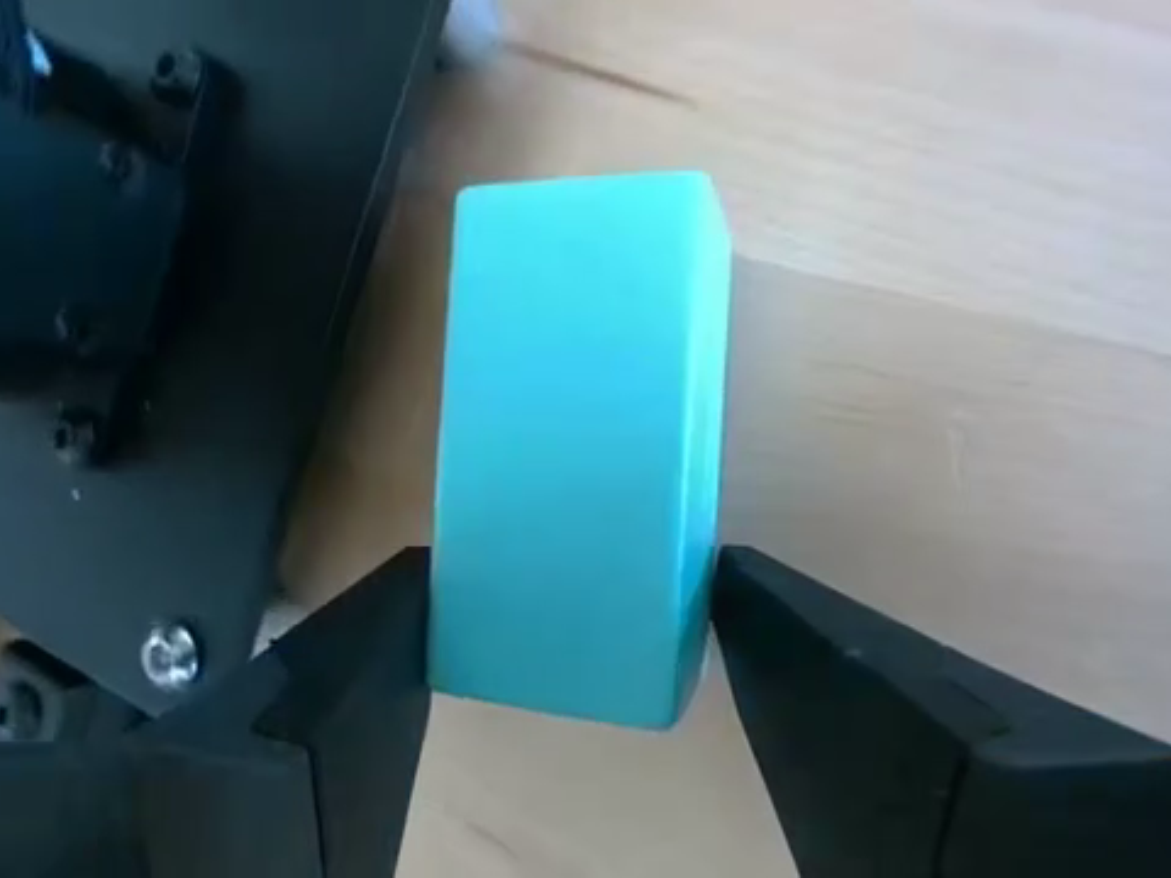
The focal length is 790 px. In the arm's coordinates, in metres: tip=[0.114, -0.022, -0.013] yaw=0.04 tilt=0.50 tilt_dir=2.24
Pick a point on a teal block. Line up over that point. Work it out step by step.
Teal block: pixel (584, 440)
Spot straight below the gripper: (562, 583)
Offset right in the picture ~ 0.007 m
Offset up in the picture ~ 0.019 m
Picture right, in the arm's axes = (cos(yaw), sin(yaw)) = (cos(0.04), sin(0.04)) = (0.999, 0.040)
Picture up, in the arm's axes = (-sin(yaw), cos(yaw)) = (-0.040, 0.999)
Move = offset right * picture right + offset up * picture up = 0.007 * (0.999, 0.040) + 0.019 * (-0.040, 0.999) = (0.006, 0.019) m
Target = tip + move = (0.114, -0.022) + (0.006, 0.019) = (0.120, -0.003) m
Length of the move = sqrt(0.006**2 + 0.019**2) = 0.01992 m
Lined up before the move (within 0.02 m)? 0.01992 < 0.02, so yes
